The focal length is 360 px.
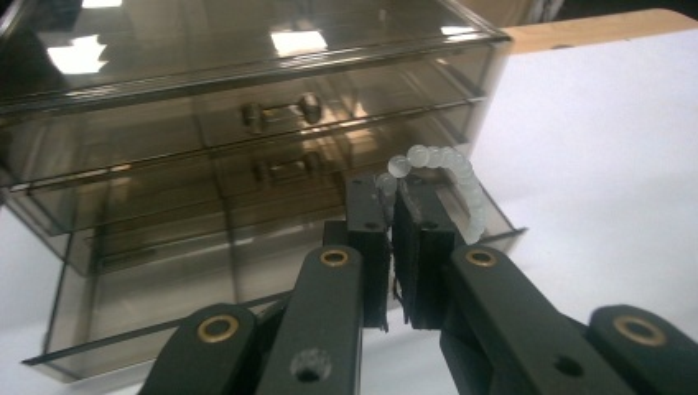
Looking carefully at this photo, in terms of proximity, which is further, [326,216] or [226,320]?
[326,216]

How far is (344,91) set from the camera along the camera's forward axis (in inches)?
6.62

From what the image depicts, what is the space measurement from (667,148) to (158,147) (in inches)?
14.48

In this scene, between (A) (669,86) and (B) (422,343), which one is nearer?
(B) (422,343)

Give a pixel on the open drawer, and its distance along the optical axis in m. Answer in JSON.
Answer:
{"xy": [272, 272], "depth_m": 0.200}

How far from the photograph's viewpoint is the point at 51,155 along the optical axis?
0.14 m

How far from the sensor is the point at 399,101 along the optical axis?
18.4cm

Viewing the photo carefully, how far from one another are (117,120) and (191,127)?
27mm

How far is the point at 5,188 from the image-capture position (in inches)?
5.59

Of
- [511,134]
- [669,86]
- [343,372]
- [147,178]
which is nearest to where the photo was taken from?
[343,372]

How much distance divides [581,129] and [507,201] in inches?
4.85

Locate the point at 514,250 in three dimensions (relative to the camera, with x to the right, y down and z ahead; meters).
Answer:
(0.101, 0.032, 0.217)

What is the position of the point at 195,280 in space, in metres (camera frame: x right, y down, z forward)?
(-0.084, 0.045, 0.195)

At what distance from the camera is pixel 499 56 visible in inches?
7.28

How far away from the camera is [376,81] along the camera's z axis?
17.1cm

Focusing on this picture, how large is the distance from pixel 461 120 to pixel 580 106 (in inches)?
7.43

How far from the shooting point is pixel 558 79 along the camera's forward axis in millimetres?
352

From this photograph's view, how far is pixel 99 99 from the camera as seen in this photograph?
0.14 m

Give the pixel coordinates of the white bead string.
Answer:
[448, 176]
